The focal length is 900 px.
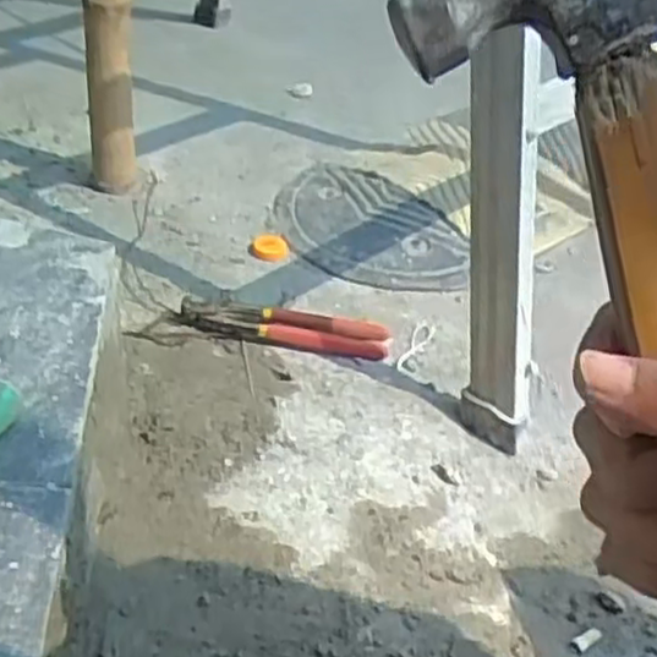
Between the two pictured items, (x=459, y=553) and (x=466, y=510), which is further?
(x=466, y=510)

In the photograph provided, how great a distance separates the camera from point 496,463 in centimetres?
84.6

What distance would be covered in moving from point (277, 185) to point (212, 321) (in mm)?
345

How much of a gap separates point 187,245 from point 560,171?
1.715ft

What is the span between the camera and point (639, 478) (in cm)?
26.7

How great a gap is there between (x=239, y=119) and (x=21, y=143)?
0.340 metres

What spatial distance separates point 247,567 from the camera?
62.4cm

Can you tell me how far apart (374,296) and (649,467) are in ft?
2.630

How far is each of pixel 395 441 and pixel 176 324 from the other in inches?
11.63

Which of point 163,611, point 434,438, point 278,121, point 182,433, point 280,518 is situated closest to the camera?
point 163,611

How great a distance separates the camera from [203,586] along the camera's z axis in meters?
0.606

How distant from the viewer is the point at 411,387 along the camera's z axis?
0.922m

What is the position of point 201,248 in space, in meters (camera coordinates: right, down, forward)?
(-0.159, -0.099, 1.125)

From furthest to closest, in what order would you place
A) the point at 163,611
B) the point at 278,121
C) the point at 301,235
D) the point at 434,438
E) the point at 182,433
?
the point at 278,121 > the point at 301,235 > the point at 434,438 > the point at 182,433 > the point at 163,611

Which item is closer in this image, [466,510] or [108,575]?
[108,575]

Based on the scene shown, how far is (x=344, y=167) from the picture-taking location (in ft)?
4.217

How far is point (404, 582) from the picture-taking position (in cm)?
65.5

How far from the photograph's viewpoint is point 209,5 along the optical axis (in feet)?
6.333

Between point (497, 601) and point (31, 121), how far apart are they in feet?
3.510

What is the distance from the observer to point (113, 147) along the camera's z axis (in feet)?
3.888

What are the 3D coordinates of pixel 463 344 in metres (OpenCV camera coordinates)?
(0.150, 0.018, 1.005)

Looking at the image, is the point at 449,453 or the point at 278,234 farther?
the point at 278,234

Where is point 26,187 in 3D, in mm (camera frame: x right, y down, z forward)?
(-414, -192, 1229)
